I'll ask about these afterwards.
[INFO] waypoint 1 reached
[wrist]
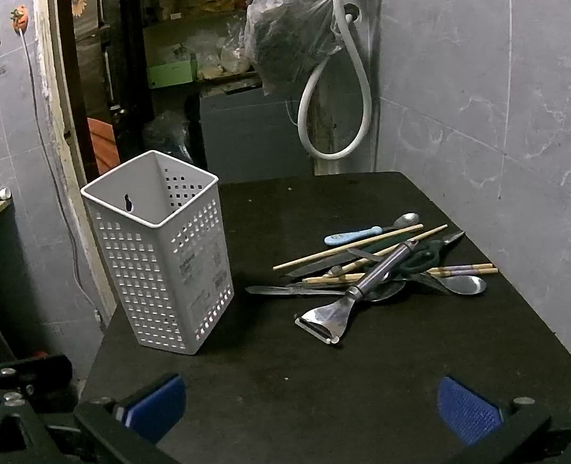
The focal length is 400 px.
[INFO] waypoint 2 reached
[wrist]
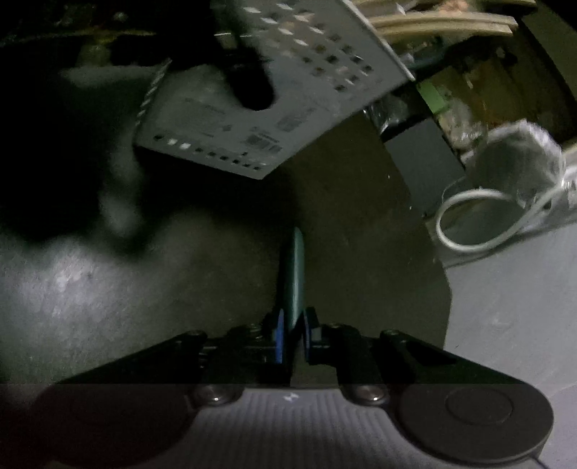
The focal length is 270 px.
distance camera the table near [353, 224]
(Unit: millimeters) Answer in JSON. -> {"answer_mm": 292}
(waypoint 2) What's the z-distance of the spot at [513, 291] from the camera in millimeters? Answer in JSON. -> {"answer_mm": 417}
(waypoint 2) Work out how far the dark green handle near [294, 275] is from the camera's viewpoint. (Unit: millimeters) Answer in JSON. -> {"answer_mm": 167}
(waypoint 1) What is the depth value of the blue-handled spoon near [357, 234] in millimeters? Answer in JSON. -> {"answer_mm": 574}
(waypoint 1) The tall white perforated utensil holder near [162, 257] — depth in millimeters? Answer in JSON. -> {"answer_mm": 334}
